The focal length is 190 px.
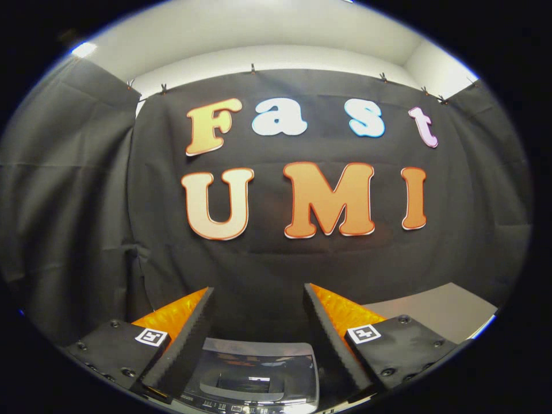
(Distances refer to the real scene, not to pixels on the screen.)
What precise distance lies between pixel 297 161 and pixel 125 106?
1.096 m

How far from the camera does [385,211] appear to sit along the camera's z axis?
665mm

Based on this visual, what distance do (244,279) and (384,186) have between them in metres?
0.725

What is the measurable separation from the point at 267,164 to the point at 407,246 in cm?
74.8

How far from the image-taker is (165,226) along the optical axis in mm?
728

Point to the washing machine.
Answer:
(255,374)

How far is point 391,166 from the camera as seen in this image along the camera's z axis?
0.674 metres

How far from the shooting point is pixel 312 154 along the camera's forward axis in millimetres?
698

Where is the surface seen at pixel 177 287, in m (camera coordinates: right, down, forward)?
(-0.475, 0.456, 0.730)

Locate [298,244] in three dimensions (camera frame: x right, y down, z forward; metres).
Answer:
(0.086, 0.158, 0.679)

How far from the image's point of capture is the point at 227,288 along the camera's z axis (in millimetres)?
708

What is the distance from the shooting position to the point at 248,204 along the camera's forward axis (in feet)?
2.265

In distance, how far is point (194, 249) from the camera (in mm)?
718

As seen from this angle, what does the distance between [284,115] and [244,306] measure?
98.9 centimetres

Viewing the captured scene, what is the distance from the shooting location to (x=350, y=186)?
2.174 ft
